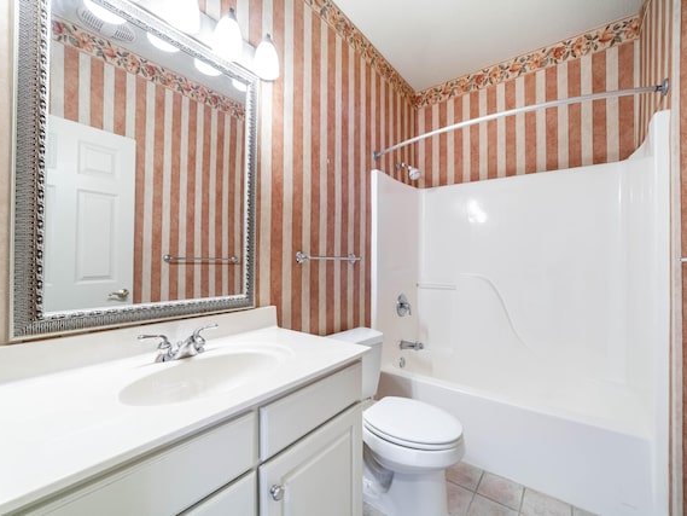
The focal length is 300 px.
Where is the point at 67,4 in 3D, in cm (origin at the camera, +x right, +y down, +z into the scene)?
(-73, -68, 83)

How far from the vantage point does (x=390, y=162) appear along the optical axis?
2207 mm

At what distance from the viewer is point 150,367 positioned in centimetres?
84

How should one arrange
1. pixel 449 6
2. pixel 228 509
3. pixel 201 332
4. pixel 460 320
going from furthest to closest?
pixel 460 320 > pixel 449 6 > pixel 201 332 > pixel 228 509

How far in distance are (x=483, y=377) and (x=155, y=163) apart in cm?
216

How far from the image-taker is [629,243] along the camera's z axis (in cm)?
163

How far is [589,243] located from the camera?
5.78 feet

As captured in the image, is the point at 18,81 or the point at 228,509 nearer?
the point at 228,509

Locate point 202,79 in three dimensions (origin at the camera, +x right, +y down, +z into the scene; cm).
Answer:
(-52, -66, 114)

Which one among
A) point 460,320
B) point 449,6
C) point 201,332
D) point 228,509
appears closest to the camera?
point 228,509

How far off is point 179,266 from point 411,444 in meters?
1.06

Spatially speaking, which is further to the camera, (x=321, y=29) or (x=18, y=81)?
(x=321, y=29)

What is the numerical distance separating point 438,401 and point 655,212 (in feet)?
4.37

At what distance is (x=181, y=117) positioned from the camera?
108 centimetres

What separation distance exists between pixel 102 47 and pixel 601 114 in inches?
99.2

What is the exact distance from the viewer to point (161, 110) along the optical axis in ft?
3.36

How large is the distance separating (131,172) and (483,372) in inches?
86.0

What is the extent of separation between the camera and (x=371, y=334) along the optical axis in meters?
1.67

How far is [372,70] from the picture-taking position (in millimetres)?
2020

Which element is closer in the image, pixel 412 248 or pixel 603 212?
pixel 603 212

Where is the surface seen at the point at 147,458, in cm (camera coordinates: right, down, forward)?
(-32, 33, 51)

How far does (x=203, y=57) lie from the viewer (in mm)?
1131

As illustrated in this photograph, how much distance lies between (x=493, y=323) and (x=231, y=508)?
6.20 feet
